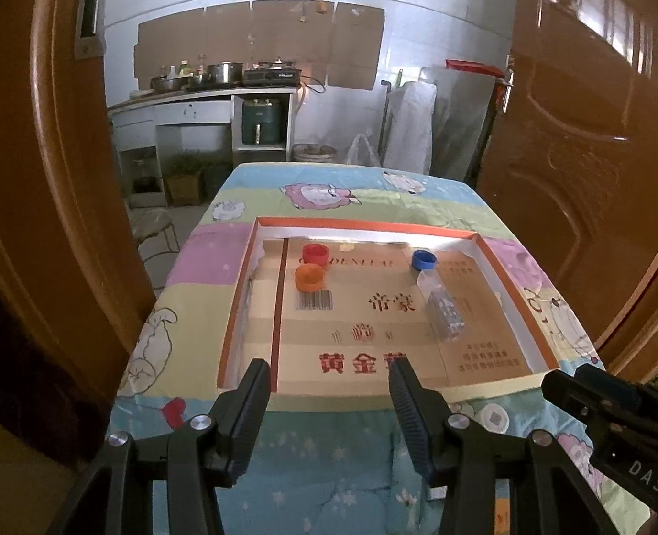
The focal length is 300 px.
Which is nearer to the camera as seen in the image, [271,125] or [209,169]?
[271,125]

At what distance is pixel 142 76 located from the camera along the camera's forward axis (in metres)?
1.528

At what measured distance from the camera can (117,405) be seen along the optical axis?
0.568 ft

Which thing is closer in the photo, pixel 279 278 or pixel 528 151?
pixel 279 278

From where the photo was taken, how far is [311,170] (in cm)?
58.2

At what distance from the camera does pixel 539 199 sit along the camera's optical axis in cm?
70.0

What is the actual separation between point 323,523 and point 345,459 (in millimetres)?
51

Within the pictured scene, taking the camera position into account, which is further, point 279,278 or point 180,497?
point 279,278

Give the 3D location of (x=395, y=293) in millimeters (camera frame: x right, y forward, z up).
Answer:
(69, 301, -26)

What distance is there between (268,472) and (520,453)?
16.3cm

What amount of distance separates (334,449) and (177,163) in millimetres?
2037

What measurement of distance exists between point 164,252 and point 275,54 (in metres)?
1.473

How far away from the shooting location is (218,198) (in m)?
0.462

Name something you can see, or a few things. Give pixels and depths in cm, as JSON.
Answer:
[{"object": "stool", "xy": [154, 228], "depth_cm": 106.6}, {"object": "kitchen counter", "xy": [200, 95], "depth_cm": 128.9}, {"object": "tray", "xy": [235, 309], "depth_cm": 24.1}]

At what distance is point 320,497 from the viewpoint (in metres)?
0.149

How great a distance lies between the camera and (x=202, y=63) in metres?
1.562

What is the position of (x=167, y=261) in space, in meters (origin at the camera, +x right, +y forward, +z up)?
(-0.801, 1.300, 0.041)

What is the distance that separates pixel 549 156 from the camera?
63.6 centimetres
